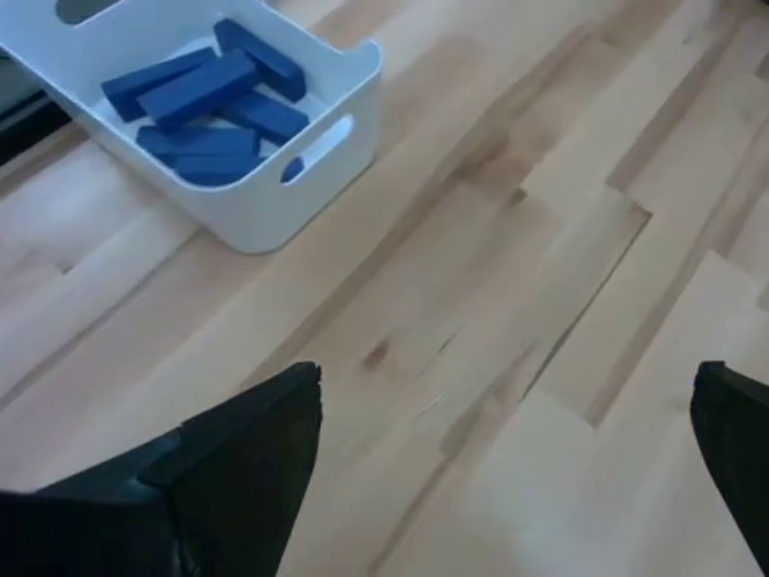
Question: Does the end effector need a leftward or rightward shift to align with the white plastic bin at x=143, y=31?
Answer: Left.

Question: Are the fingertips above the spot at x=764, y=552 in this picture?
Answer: Yes.

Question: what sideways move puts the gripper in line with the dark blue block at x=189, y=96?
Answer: Left: 188 mm.

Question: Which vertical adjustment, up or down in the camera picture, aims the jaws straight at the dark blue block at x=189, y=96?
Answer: Up.

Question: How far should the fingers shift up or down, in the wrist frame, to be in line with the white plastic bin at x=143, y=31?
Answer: Up: 105 mm.

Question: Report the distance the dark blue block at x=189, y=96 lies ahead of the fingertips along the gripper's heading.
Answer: About 260 mm.

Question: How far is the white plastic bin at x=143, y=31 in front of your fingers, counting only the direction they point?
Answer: About 297 mm.

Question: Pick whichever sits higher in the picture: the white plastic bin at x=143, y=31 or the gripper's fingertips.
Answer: The white plastic bin at x=143, y=31.

